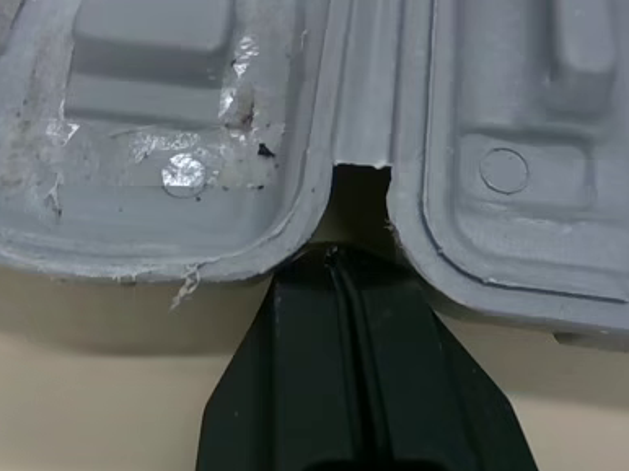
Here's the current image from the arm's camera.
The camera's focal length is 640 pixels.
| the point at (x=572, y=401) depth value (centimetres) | 9 |
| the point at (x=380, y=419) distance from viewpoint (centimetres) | 6 |
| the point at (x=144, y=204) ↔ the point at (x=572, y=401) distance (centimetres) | 7 |
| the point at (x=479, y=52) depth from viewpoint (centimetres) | 10 |
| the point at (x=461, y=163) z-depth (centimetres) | 10 |
